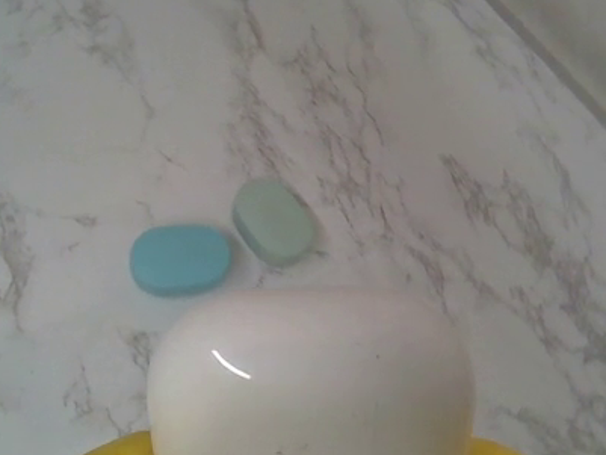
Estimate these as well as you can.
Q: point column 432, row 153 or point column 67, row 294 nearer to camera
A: Looking at point column 432, row 153 and point column 67, row 294, the camera sits closer to point column 67, row 294.
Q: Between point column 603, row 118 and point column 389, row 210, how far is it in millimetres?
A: As the crow flies, point column 389, row 210 to point column 603, row 118 is 256 mm.
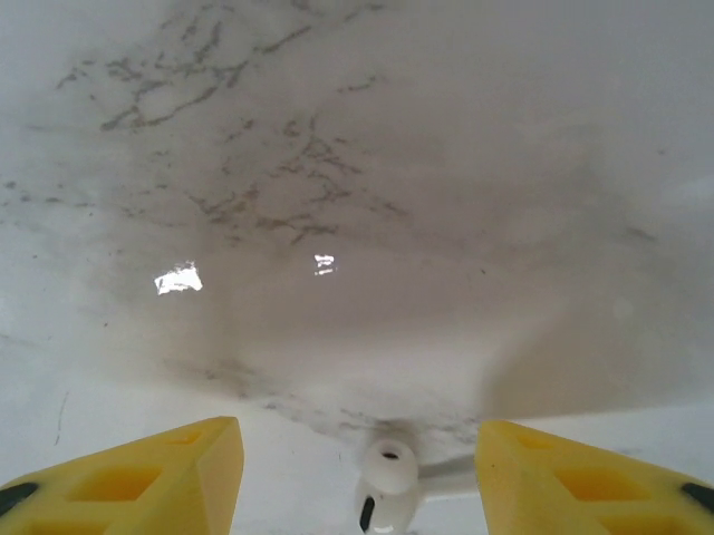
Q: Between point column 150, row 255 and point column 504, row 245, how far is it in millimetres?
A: As the crow flies, point column 504, row 245 to point column 150, row 255 is 65 mm.
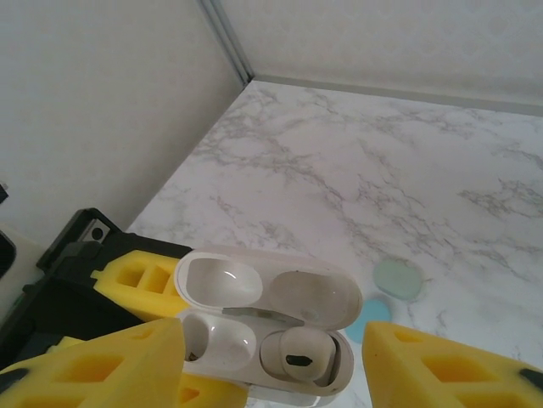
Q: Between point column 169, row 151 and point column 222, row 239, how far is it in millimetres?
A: As the crow flies, point column 222, row 239 to point column 169, row 151 is 328 mm.
